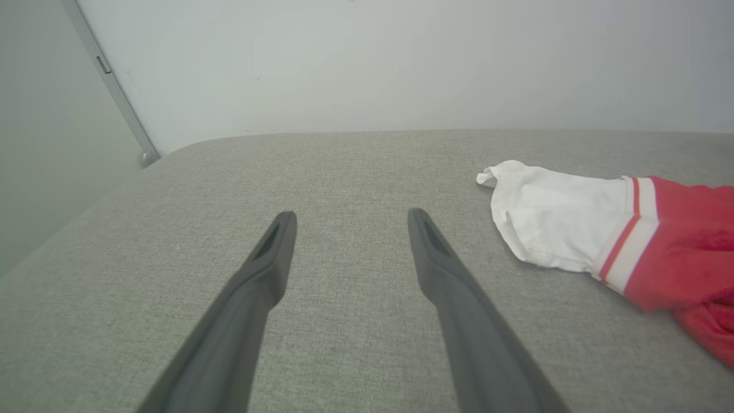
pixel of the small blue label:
Not in frame.
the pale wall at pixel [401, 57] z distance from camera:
511 millimetres.
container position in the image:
Container not found.
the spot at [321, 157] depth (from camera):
348 millimetres.
